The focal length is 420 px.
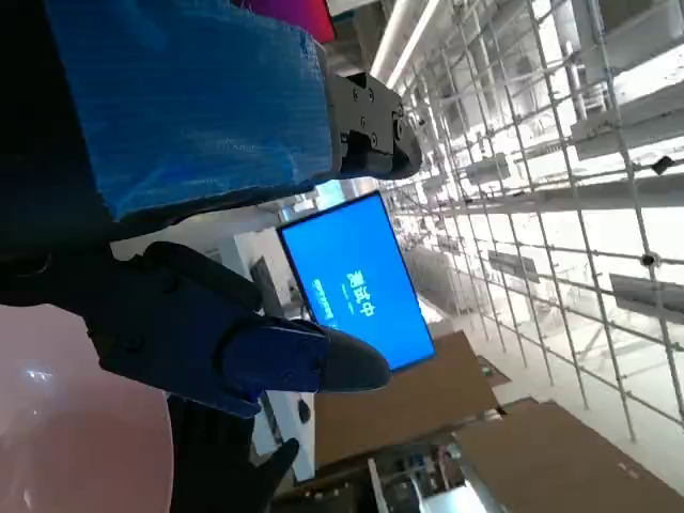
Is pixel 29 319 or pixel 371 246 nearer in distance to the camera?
pixel 29 319

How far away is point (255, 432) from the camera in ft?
4.086

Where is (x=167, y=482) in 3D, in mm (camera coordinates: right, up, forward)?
(-138, -177, 329)

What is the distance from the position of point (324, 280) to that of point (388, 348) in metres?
0.326

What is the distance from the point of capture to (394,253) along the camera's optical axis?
138.5 centimetres

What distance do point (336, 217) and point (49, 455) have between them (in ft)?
3.595

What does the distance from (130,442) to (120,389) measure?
44 millimetres

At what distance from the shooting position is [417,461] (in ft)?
10.996

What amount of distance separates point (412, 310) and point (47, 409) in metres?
1.203

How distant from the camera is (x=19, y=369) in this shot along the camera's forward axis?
11.60 inches

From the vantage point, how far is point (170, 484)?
32.9 centimetres

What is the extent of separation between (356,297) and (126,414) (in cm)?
107.2

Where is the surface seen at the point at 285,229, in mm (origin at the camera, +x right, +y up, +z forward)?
(-174, 95, 1338)

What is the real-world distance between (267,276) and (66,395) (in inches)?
41.62

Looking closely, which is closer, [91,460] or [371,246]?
[91,460]

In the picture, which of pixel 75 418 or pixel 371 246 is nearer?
pixel 75 418

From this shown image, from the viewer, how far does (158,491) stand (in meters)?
0.324

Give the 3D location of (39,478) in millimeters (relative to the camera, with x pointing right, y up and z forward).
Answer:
(-217, -158, 299)

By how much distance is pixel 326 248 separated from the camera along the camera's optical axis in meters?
1.360

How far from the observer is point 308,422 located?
137.2 cm

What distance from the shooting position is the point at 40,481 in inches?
11.73
